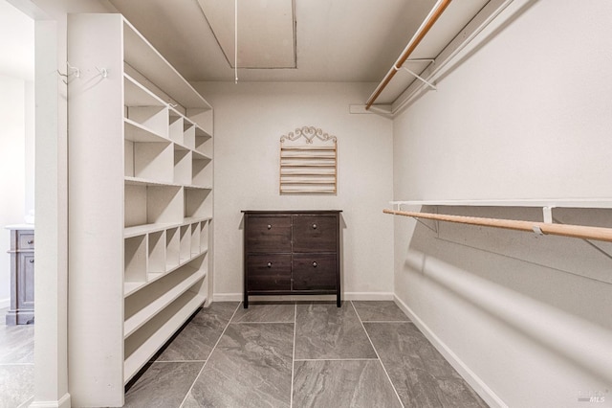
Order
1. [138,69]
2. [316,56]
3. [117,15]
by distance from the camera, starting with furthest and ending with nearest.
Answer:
[316,56] > [138,69] > [117,15]

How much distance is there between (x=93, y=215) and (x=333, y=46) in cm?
226

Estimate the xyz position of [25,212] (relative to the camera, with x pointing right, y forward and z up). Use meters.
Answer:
(-3.06, 3.12, -0.09)

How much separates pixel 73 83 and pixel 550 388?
2.74 m

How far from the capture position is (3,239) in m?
3.03

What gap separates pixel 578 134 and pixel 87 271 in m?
2.37

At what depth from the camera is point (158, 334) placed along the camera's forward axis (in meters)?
2.20

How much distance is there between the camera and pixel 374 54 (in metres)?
2.69

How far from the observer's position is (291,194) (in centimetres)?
334

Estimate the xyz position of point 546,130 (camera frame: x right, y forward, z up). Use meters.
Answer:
(1.02, 1.21, 0.31)

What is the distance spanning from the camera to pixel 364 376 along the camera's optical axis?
6.03 ft

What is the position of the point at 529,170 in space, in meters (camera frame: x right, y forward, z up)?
(1.02, 1.31, 0.16)

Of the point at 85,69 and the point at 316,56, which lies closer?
the point at 85,69

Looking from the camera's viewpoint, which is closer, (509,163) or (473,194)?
(509,163)

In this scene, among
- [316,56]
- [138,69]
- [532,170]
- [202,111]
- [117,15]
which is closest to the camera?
[532,170]

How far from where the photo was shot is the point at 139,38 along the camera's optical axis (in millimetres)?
1752

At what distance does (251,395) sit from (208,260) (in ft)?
5.88

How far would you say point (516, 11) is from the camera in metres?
1.37

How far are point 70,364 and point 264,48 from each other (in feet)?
8.60

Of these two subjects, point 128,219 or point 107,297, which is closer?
point 107,297

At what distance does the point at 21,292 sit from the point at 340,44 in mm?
3638

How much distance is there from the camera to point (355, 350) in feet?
7.13

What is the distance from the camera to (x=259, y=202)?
3324 mm
